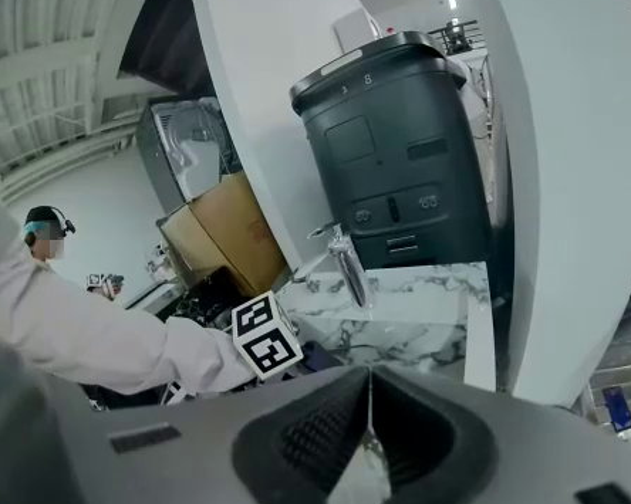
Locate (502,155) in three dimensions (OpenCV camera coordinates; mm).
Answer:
(759, -432, 646)

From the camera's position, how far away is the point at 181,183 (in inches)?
52.65

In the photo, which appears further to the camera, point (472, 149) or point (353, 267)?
point (472, 149)

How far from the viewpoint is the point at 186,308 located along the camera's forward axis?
72.9 cm

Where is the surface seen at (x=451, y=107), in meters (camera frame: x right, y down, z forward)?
(0.364, -0.431, 0.472)

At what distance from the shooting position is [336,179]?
735mm

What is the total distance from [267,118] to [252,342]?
2.822 feet

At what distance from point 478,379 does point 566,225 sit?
279 mm

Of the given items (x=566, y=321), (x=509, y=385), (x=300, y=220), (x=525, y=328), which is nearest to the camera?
(x=566, y=321)

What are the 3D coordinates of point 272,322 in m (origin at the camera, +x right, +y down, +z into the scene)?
(-0.055, 0.086, 0.261)

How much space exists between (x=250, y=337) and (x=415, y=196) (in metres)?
0.588

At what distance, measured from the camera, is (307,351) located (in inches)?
12.66

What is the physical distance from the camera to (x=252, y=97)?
2.484 feet

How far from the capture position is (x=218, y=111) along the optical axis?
4.998 ft

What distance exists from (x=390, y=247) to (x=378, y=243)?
44 mm

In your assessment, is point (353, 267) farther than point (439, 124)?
No

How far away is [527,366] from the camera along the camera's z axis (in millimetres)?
307

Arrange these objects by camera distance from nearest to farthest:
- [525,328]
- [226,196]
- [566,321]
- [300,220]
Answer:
[566,321]
[525,328]
[226,196]
[300,220]

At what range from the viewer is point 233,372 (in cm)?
25.3

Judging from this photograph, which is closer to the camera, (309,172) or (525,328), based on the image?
(525,328)

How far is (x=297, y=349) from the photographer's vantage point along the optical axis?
0.269 metres

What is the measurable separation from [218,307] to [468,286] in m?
0.836

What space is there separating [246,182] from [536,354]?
1.095 metres
